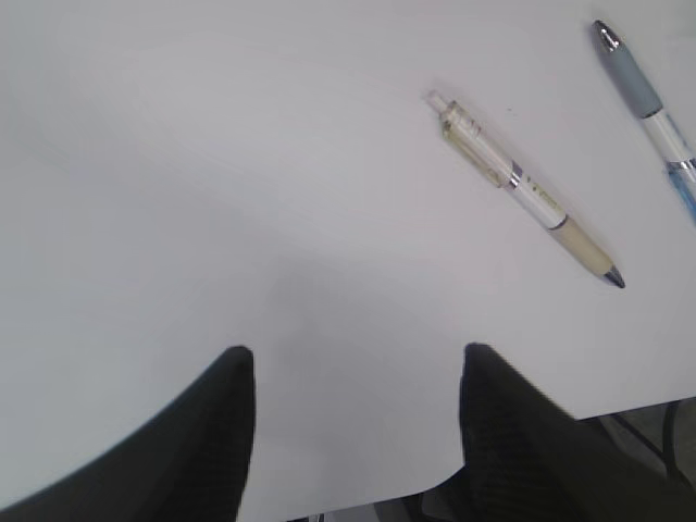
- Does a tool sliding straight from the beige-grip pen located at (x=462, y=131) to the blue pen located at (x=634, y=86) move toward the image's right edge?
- yes
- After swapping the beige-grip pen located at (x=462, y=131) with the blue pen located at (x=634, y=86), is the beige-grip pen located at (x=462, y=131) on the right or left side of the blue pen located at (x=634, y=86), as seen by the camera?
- right
